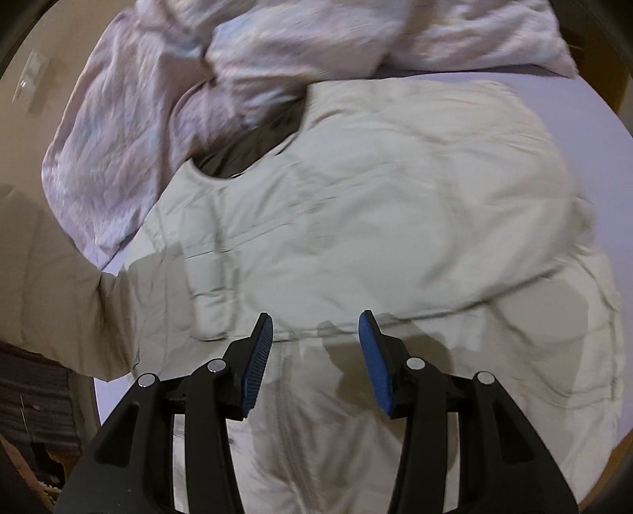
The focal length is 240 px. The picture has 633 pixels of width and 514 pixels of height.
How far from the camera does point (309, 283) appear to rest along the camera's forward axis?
183 millimetres

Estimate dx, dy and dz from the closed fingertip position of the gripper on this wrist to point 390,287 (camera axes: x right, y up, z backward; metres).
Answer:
(0.046, 0.017, -0.020)

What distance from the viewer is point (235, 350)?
8.9 centimetres

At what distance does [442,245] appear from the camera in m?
0.130

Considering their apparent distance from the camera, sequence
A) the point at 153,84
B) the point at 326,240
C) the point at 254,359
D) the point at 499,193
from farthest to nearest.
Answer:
the point at 153,84, the point at 326,240, the point at 499,193, the point at 254,359

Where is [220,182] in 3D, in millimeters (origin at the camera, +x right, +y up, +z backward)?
(-117, 91, -275)

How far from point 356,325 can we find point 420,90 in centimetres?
25.0

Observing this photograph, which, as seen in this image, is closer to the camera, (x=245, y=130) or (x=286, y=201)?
(x=286, y=201)

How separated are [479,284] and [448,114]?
0.165m

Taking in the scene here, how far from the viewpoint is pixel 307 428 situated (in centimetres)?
13.6

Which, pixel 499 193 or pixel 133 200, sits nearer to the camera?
pixel 499 193

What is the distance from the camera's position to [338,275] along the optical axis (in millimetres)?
173

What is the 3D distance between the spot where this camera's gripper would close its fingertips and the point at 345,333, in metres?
0.035

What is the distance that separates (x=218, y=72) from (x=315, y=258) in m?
0.279

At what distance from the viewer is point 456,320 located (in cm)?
13.1

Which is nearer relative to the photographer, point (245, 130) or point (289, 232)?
point (289, 232)

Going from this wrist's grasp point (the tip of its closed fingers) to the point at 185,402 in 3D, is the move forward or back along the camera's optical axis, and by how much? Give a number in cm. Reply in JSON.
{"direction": "back", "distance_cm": 6.6}

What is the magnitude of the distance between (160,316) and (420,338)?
278 mm

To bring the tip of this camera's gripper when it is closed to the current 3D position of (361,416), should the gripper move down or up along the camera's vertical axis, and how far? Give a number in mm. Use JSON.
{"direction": "down", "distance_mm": 68}

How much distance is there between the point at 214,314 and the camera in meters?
0.208

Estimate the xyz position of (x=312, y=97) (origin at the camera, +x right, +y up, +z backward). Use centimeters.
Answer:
(-0.3, 18.4, -24.1)

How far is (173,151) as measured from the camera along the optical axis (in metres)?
0.295

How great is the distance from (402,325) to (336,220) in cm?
9.1

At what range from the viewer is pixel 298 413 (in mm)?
142

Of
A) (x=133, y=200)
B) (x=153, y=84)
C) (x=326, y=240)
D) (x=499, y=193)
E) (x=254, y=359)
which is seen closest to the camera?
(x=254, y=359)

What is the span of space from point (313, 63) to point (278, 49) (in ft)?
0.149

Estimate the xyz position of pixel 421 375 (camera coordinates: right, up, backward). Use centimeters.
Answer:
(3.5, -3.9, -6.8)
